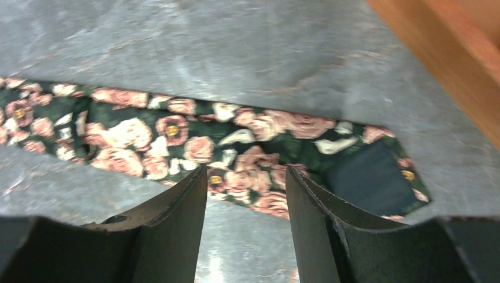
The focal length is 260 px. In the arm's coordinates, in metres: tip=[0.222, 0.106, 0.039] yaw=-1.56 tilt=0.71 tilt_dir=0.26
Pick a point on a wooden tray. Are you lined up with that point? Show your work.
Wooden tray: pixel (447, 29)
Going straight down, the gripper lands at: (254, 159)
Offset right in the picture ≈ 0.089 m
Offset up in the picture ≈ 0.071 m
Picture right, in the arm's axes = (cos(yaw), sin(yaw)) = (cos(-1.56), sin(-1.56)) = (0.011, -1.000)
Picture up, in the arm's axes = (-sin(yaw), cos(yaw)) = (1.000, 0.011)
Move = offset right · picture right + offset up · picture up = 0.089 · (0.011, -1.000) + 0.071 · (1.000, 0.011) = (0.072, -0.088) m
New position = tip + move = (0.222, 0.106) + (0.072, -0.088) = (0.294, 0.018) m
Length of the move = √(0.072² + (-0.088)²) = 0.114 m
Lined up (within 0.02 m)? 0.114 ≥ 0.02, so no
